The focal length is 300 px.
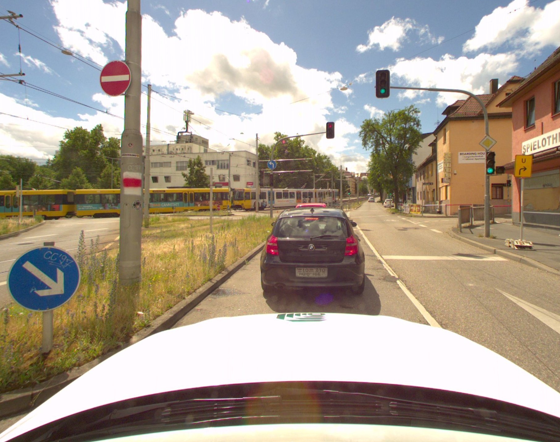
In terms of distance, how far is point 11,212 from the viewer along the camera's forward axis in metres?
35.1

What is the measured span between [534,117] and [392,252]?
10.6 metres

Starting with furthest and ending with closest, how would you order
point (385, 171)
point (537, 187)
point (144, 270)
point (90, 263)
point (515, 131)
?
point (385, 171) → point (515, 131) → point (537, 187) → point (144, 270) → point (90, 263)

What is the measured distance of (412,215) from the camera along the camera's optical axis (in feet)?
88.7

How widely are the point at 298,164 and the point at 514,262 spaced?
218 ft

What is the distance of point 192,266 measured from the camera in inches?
255

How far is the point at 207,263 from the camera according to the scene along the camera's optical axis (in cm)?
626

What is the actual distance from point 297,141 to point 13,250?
225 feet

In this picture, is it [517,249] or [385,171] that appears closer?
[517,249]

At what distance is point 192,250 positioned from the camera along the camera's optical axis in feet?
25.3

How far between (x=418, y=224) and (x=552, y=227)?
6967 millimetres

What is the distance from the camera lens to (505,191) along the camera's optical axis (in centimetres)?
2427

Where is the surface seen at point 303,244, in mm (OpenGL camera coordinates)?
(366, -342, -4516)

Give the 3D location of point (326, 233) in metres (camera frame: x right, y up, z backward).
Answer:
(0.70, -0.18, -4.45)

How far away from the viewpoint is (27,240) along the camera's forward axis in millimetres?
13552

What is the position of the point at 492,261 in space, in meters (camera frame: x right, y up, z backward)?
(5.18, -0.98, -7.09)

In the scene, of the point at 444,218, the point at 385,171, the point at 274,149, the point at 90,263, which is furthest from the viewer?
the point at 274,149

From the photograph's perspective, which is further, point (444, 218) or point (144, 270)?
point (444, 218)

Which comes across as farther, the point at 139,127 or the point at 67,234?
the point at 67,234

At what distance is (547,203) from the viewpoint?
11769 millimetres

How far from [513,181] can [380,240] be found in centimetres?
897

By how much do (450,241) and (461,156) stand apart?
1820cm

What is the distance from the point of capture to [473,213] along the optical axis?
50.6ft
